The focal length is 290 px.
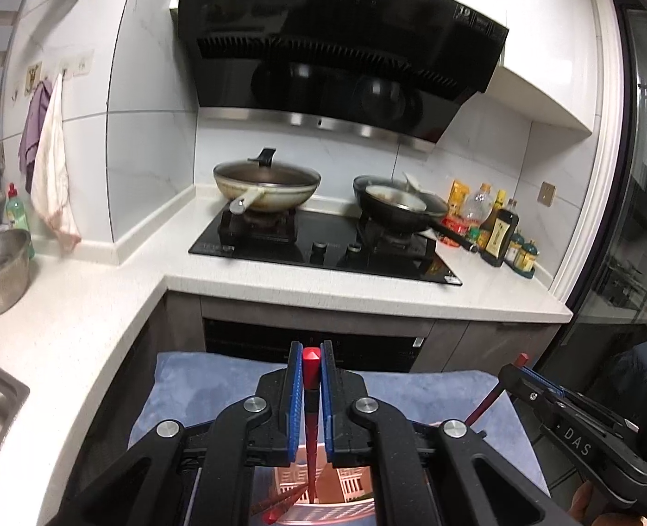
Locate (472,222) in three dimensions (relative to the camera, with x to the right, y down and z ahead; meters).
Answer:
(0.630, -0.177, 1.081)

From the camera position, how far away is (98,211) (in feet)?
1.619

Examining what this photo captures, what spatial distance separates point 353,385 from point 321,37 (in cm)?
81.0

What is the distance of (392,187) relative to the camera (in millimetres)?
969

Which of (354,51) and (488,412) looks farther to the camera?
(354,51)

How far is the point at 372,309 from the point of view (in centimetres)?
65.3

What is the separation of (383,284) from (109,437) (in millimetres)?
692

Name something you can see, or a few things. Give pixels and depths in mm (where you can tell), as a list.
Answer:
- blue mat (218, 391): 407 mm
- pink basket (348, 507)
- red chopstick (310, 391)

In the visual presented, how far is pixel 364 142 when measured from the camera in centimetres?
103.2

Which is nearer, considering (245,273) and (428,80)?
(245,273)

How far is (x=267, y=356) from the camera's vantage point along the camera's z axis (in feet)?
2.355

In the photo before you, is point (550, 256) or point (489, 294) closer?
point (489, 294)

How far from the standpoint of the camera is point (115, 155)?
0.476 meters

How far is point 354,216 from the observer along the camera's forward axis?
1.131 meters

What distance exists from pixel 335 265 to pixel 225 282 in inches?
11.21

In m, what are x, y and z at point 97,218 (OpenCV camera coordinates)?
(-0.519, -0.109, 0.501)

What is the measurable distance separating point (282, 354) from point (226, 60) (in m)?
0.906

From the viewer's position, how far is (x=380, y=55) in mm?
624
